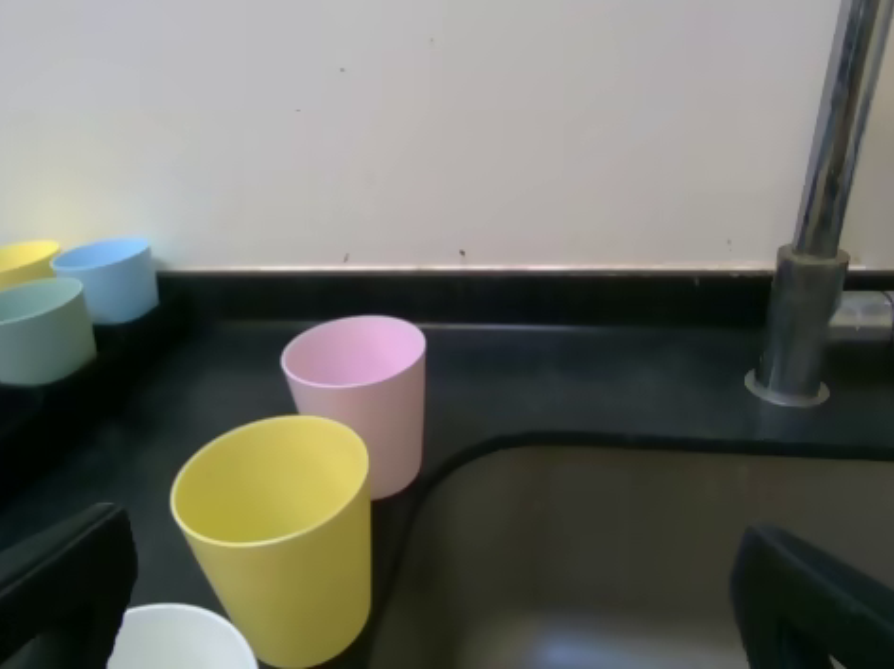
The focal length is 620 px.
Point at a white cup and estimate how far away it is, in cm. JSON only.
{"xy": [184, 639], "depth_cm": 18.7}
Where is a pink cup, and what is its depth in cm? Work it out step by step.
Location: (356, 397)
Endpoints: (297, 408), (424, 408)
Span in pixels = 424 − 297 = 127 px
Actual span ≈ 6.5 cm
Depth = focal length × actual span / span in pixels = 620 × 6.5 / 127 = 31.7 cm
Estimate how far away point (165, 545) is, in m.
0.319
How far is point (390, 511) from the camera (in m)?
0.326
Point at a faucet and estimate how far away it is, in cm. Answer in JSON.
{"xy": [821, 197], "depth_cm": 34.3}
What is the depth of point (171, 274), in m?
0.556
